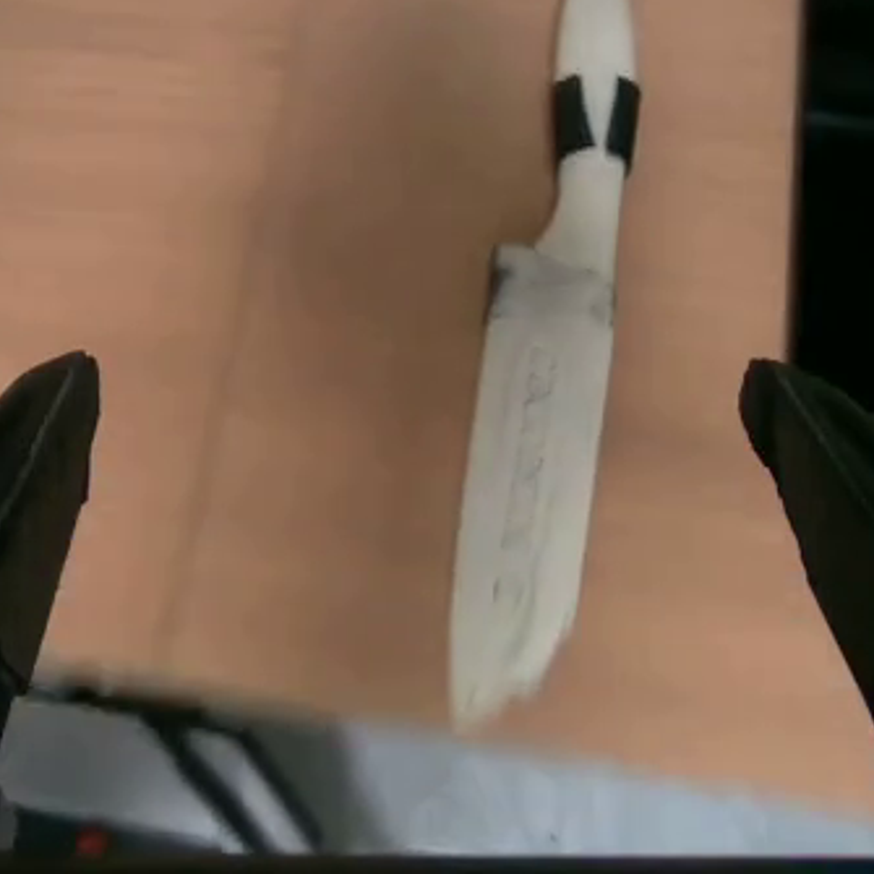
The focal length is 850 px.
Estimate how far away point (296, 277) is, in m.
0.34
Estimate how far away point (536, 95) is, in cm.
35.8
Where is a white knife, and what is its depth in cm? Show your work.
Position in the image: (533, 455)
Opposite edges: (485, 343), (609, 359)
Apparent size = sqrt((609 - 485)^2 + (359 - 343)^2) = 125 px
True size ≈ 4.4 cm
Distance = focal length * true size / apparent size = 850 * 4.4 / 125 = 29.9 cm
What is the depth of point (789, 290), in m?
0.32
